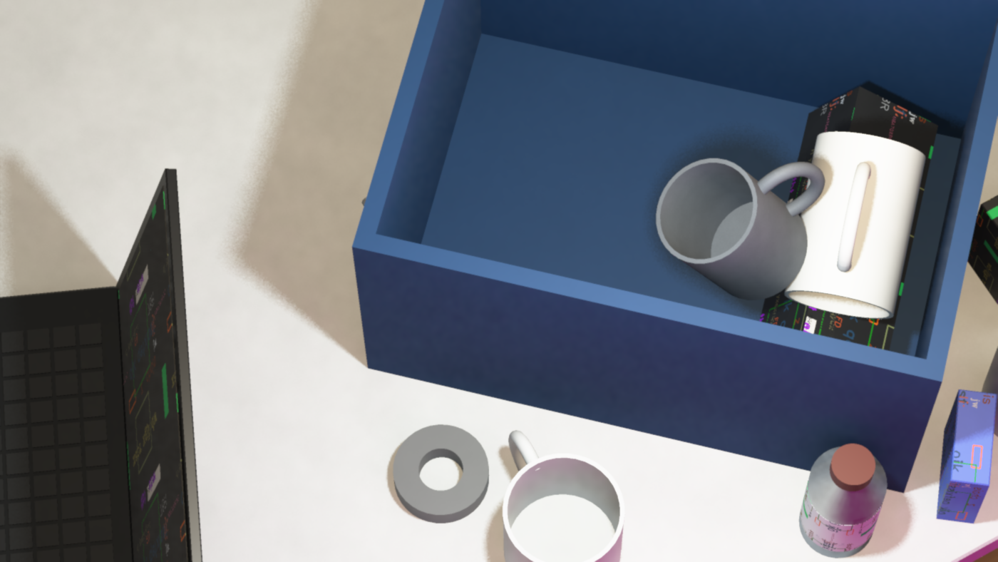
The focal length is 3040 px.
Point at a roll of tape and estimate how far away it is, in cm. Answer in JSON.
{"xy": [443, 447], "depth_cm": 218.6}
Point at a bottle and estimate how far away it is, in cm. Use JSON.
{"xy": [842, 501], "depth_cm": 208.3}
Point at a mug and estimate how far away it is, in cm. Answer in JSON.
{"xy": [560, 508], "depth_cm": 218.3}
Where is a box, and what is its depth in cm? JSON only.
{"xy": [966, 456], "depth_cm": 211.2}
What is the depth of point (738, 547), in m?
2.174
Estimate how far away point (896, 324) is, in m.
2.238
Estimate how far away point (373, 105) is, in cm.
231.6
